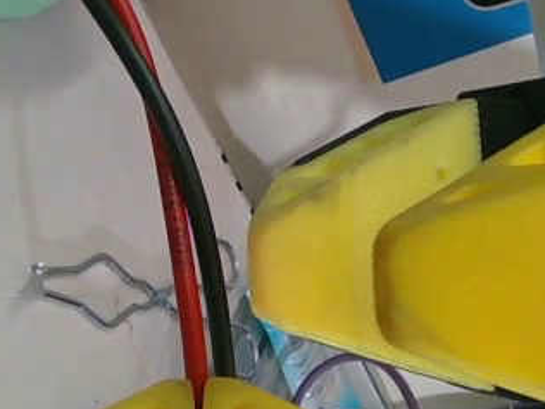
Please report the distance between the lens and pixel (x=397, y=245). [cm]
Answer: 8.2 centimeters
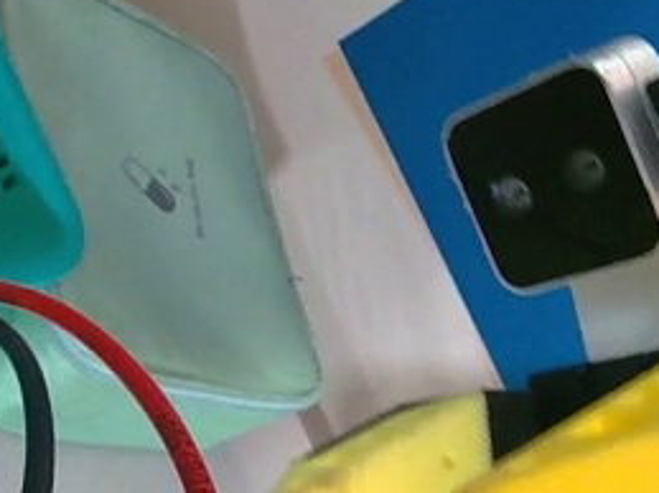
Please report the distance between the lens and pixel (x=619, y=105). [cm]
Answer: 19.8 centimeters
